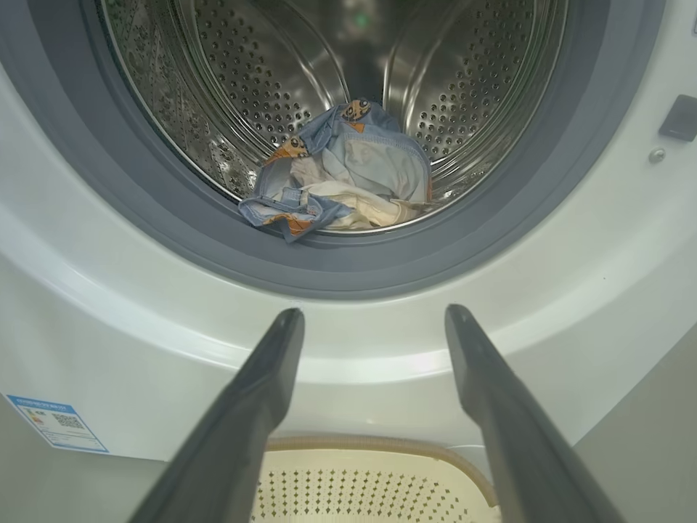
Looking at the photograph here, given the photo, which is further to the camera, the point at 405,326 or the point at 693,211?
the point at 405,326

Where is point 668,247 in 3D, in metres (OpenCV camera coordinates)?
(0.196, -0.008, 0.194)

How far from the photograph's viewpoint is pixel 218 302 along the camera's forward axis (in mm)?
275

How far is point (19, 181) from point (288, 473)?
32.1 cm

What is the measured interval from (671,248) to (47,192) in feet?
1.259

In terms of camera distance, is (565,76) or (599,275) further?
(599,275)

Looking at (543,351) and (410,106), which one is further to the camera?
(410,106)

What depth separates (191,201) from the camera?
26.1 centimetres

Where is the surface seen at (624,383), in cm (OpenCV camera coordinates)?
(23.2, 10.4, 27.2)

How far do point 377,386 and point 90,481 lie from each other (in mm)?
367

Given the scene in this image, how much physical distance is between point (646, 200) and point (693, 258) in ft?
0.166

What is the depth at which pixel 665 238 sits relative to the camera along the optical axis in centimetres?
19.3

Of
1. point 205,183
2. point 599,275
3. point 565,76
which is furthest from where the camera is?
point 205,183

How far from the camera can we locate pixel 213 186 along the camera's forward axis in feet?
0.977

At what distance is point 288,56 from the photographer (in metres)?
0.463

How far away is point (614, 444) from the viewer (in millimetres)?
468

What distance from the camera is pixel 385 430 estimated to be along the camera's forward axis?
340 millimetres

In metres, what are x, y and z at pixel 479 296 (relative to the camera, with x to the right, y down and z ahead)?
(0.095, 0.026, 0.249)

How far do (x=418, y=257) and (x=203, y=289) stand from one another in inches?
6.18

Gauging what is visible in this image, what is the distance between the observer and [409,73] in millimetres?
446

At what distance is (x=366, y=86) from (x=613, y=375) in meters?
0.424

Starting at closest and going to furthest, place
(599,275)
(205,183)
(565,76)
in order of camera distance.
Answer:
(565,76) < (599,275) < (205,183)

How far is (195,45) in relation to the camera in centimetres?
46.6
